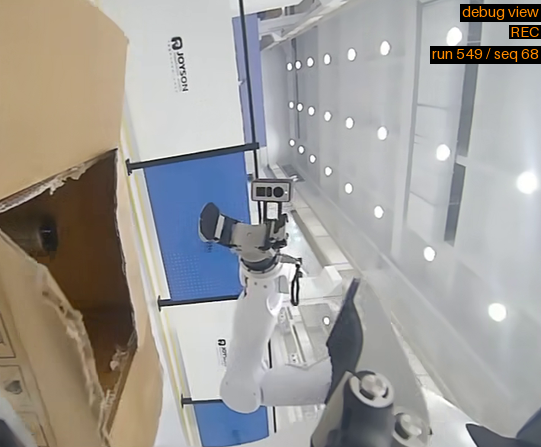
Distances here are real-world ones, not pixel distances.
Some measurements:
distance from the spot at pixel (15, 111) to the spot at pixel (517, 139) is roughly 19 feet
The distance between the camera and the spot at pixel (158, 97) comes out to 10 feet.
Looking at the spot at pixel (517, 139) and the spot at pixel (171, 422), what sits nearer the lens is the spot at pixel (171, 422).
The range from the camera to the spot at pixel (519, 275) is 17 feet.
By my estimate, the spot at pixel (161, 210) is 11 feet from the camera.
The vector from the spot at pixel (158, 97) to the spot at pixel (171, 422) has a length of 10 feet.
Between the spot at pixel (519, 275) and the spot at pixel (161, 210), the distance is 15 feet.
